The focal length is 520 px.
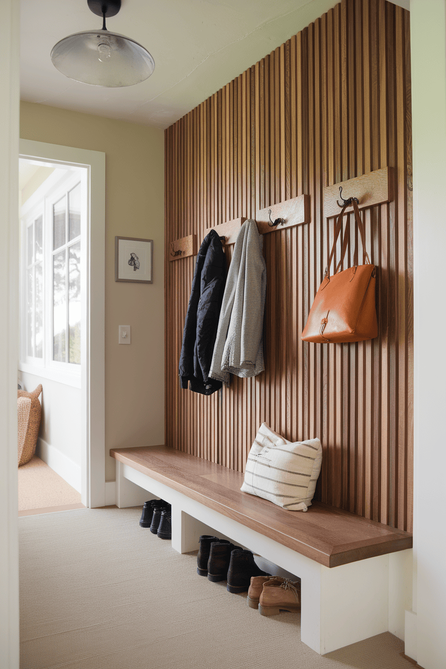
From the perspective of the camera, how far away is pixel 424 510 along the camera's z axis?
1.71 meters

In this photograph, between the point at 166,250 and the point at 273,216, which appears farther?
the point at 166,250

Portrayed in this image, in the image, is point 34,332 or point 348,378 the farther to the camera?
point 34,332

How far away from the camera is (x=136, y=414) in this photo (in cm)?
355

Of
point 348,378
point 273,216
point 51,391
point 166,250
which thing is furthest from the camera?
point 51,391

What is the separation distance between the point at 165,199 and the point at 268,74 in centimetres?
127

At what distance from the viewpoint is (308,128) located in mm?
2365

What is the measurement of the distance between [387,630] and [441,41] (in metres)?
2.00

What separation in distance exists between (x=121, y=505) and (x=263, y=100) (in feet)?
8.38

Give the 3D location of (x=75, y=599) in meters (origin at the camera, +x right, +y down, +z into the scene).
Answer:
(-0.60, 1.08, 2.14)

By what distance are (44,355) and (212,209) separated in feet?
8.27

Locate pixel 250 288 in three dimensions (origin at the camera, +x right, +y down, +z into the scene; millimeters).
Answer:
(133, -222, 2535)

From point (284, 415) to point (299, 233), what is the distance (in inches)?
33.7

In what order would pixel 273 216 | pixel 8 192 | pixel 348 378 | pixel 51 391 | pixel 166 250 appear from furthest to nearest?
1. pixel 51 391
2. pixel 166 250
3. pixel 273 216
4. pixel 348 378
5. pixel 8 192

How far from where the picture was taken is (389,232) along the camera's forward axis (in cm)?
193

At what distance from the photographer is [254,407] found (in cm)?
271

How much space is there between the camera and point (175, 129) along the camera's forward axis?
11.7ft

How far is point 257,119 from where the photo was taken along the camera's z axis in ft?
8.95

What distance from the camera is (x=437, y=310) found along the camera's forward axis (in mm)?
1669

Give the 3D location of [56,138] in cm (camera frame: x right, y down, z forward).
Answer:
(-106, -125, 334)

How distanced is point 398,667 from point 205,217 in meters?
2.44

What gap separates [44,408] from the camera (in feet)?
15.6

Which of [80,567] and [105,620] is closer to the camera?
[105,620]
